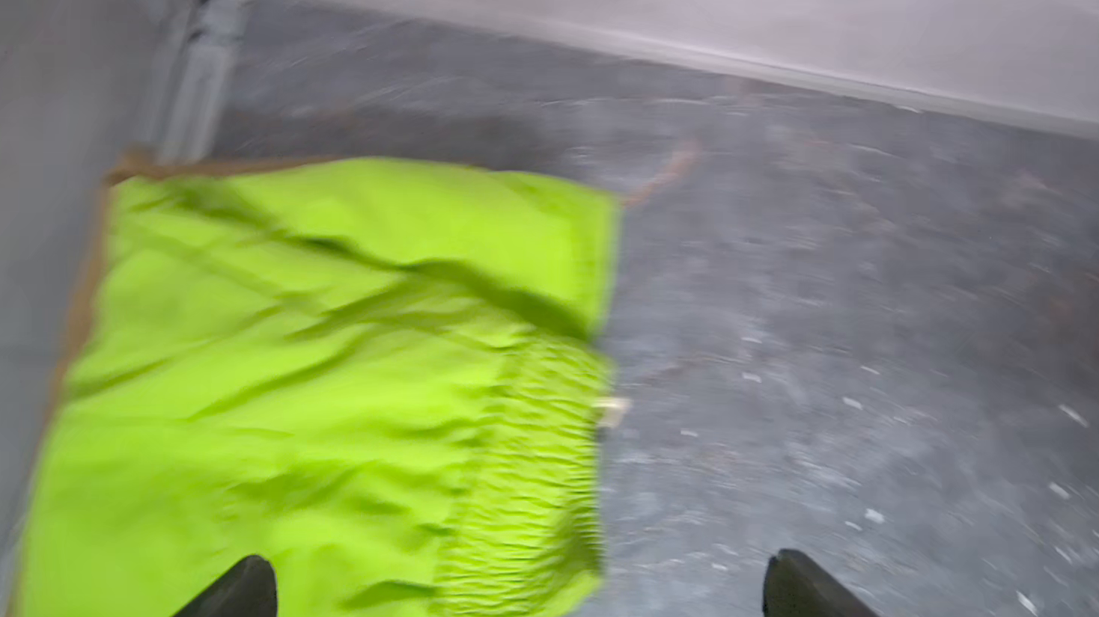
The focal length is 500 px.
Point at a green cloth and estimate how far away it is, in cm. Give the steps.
Pixel: (335, 384)
Opposite edges: (52, 428), (594, 479)
Size in the image = √((594 − 52)² + (479 − 428)²) = 544 px
Physical size ≈ 25.4 cm
Depth = focal length × physical size ÷ size in the image = 500 × 25.4 ÷ 544 = 23.3 cm
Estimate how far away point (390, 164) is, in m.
0.29
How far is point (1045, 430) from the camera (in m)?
0.35
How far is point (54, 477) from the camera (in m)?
0.23
